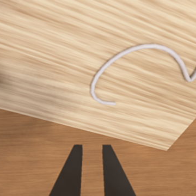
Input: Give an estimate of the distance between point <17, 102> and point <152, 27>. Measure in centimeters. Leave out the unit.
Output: 14.8
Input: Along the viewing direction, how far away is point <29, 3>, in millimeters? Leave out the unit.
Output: 139
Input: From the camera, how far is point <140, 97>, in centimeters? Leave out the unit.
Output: 19.4
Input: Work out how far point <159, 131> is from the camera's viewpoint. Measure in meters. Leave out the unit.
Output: 0.223
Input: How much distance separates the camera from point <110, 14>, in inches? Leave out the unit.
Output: 5.8
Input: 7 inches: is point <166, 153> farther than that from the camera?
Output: yes
